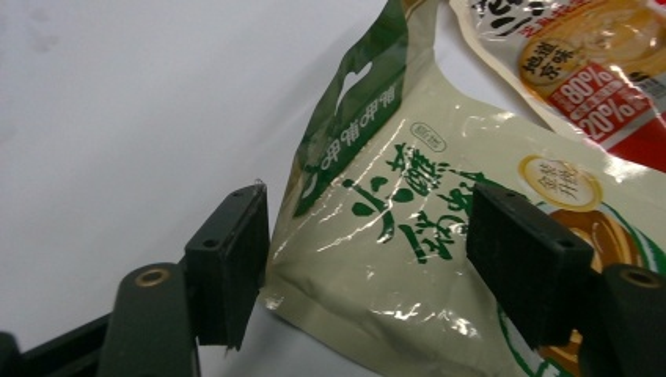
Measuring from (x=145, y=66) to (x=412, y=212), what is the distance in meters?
0.14

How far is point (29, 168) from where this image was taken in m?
0.14

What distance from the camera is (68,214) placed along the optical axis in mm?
130

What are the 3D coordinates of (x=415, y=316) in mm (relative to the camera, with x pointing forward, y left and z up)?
(116, -28, -44)

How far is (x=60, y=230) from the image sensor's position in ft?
0.42

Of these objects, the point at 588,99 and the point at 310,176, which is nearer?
the point at 310,176

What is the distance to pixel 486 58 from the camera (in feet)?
0.57

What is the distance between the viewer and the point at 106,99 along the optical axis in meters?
0.15

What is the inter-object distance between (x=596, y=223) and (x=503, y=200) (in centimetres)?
7.7

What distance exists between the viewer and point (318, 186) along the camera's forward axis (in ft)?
0.44

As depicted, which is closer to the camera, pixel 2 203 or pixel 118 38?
pixel 2 203

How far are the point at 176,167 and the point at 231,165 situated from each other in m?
0.02

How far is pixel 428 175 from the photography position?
0.14m

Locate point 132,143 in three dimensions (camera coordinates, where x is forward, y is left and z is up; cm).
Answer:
(14.5, 8.6, 1.9)

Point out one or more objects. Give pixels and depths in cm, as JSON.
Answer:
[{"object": "green packet", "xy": [409, 236], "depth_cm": 12.9}]

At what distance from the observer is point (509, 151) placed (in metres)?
0.15

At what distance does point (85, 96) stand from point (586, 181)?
22.2cm

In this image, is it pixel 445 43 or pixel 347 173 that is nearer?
pixel 347 173
